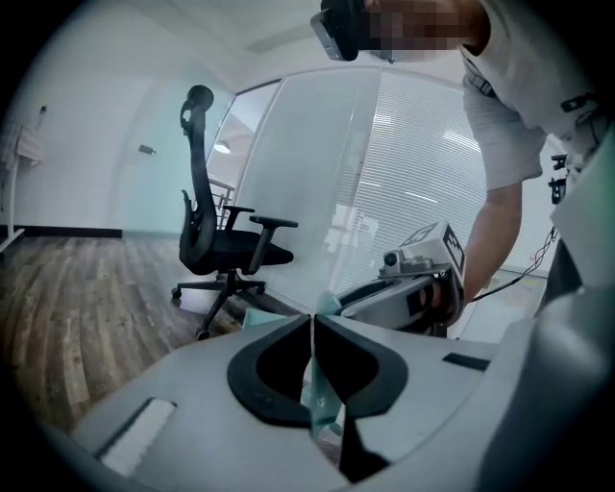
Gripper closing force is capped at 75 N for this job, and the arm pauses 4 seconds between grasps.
What's the distance from my viewpoint to the point at (393, 323) (cm)? Format: JSON
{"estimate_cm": 10.0}

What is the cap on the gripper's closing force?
75 N

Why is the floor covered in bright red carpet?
The floor isn't red carpet; it has a brownish-grey wood-plank look.

How far off is the point at (418, 263) from whoever took this picture (cm)? Format: JSON
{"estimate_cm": 13.0}

Please tell me the depth of the point at (289, 276) as seen from the camera. Measure in cm. Format: JSON
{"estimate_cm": 108.2}

Checking: how far is the black office chair at (226, 245) from my camera right now (cm)? Format: JSON
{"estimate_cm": 65.2}

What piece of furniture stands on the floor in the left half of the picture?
It is an office chair with armrests and a wheeled base.

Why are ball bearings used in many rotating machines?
They reduce friction between moving parts so the parts turn smoothly.

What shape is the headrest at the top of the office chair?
The headrest looks rounded.

